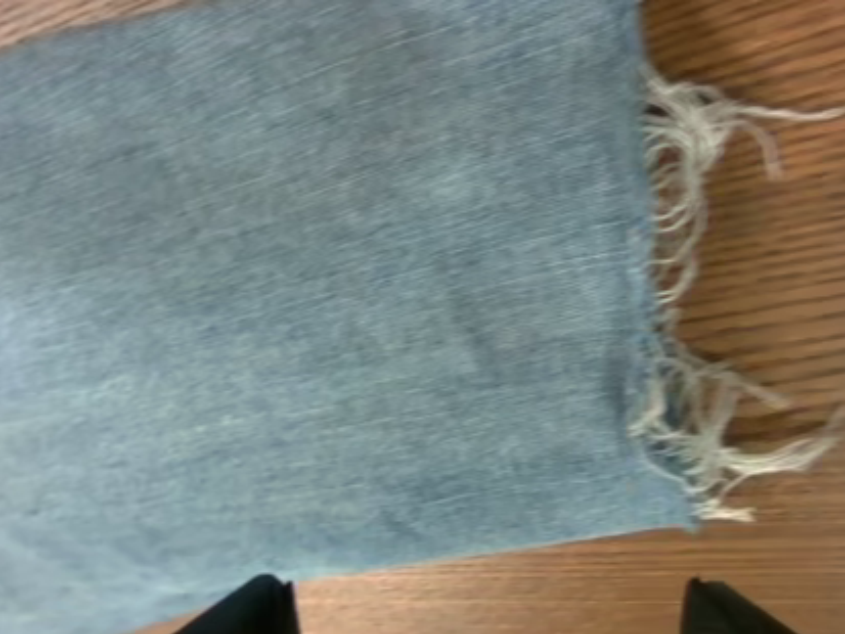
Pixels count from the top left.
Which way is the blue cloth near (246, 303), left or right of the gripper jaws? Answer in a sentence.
Measured against the claw, the blue cloth near (246, 303) lies left.
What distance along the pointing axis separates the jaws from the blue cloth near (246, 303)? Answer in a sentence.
Along the tool axis, the blue cloth near (246, 303) sits beyond the tool tip by 7.8 centimeters.
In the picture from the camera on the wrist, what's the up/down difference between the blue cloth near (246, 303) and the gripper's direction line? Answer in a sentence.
In the gripper frame, the vertical correction needed to align with the blue cloth near (246, 303) is 1.9 centimeters up.
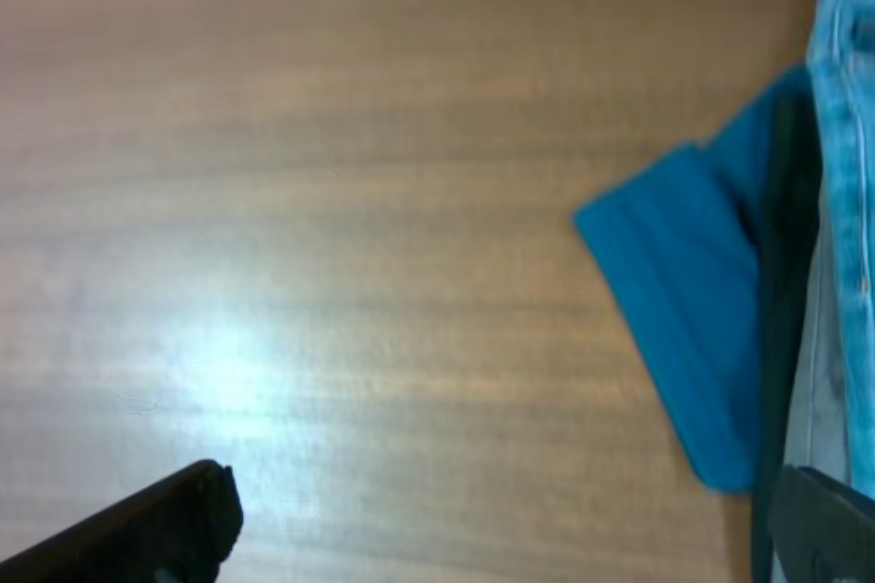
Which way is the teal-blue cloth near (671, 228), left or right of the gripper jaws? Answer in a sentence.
Measured against the claw, the teal-blue cloth lies right.
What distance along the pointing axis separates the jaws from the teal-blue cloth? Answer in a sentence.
Along the tool axis, the teal-blue cloth sits beyond the tool tip by 22.7 centimeters.
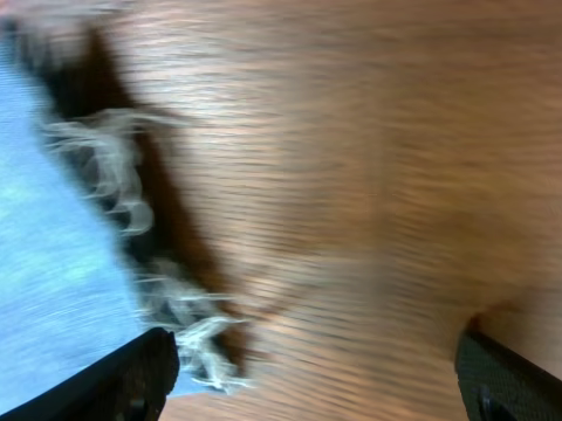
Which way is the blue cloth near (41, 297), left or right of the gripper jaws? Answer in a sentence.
Measured against the claw, the blue cloth lies left.
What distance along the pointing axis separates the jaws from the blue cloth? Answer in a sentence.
Along the tool axis, the blue cloth sits beyond the tool tip by 4.0 centimeters.
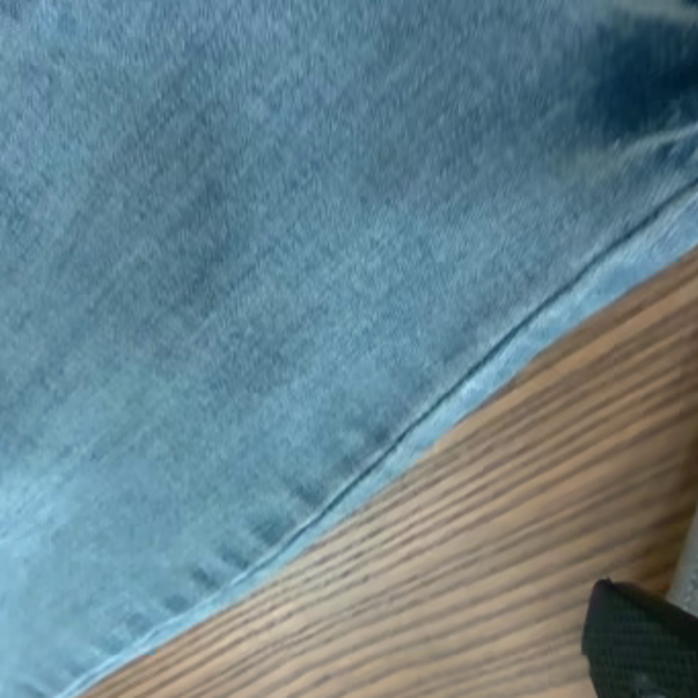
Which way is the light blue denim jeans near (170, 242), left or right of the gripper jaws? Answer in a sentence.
Measured against the claw, the light blue denim jeans near (170, 242) lie left.
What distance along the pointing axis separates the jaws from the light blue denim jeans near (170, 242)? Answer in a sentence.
Along the tool axis, the light blue denim jeans near (170, 242) sit beyond the tool tip by 7.3 centimeters.
